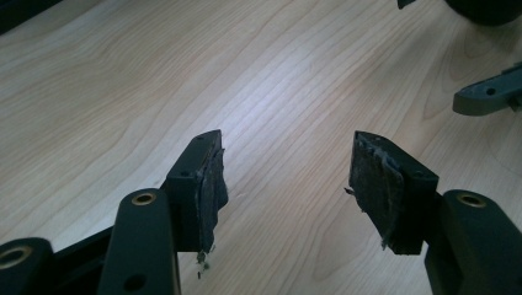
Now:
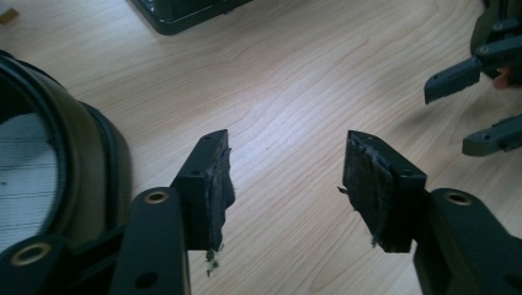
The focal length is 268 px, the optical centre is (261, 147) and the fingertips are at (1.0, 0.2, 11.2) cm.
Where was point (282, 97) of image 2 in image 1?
[176, 99]
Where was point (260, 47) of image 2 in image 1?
[139, 31]
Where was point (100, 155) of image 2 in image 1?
out of view
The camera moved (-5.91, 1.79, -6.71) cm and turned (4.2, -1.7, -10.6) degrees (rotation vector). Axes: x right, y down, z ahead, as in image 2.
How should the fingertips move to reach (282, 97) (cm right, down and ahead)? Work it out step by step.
Same point in image 1: (176, 99)
Lens distortion: small
Without the rotation = (176, 99) rotated by (-4.2, 1.7, 10.6) degrees = (194, 106)
Disparity in x = 194 - 282 = -88 px
Pixels from centre = 194 - 261 = -67 px
Depth = (focal length * move right - pixels from centre * move ahead) / disparity = (268 * (-5.91) - (-67) * (-6.71)) / (-88) = (-1583.88 - 449.57) / (-88) = -2033.45 / (-88) = 23.1 cm
Right of the camera = (x - centre x) * depth / focal length = (282 - 261) * 23.1 / 268 = 1.8 cm
Down from the camera = (y - centre y) * depth / focal length = (97 - 147) * 23.1 / 268 = -4.3 cm
From the fingertips = (right, down, depth) - fingertips = (1.8, -4.3, 23.1) - (1.0, 0.2, 11.2) = (0.8, -4.5, 11.9) cm
Between the fingers? no
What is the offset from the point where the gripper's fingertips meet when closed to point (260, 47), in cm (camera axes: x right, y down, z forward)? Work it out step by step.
Same point in image 1: (139, 31)
Lens distortion: small
Without the rotation = (139, 31) rotated by (-4.2, 1.7, 10.6) degrees = (173, 36)
Disparity in x = 173 - 260 = -87 px
Pixels from centre = 173 - 261 = -88 px
Depth = (focal length * move right - pixels from centre * move ahead) / disparity = (268 * (-5.91) - (-88) * (-6.71)) / (-87) = (-1583.88 - 590.48) / (-87) = -2174.36 / (-87) = 25.0 cm
Right of the camera = (x - centre x) * depth / focal length = (260 - 261) * 25.0 / 268 = -0.1 cm
Down from the camera = (y - centre y) * depth / focal length = (47 - 147) * 25.0 / 268 = -9.3 cm
From the fingertips = (right, down, depth) - fingertips = (-0.1, -9.3, 25.0) - (1.0, 0.2, 11.2) = (-1.1, -9.5, 13.8) cm
Between the fingers? no
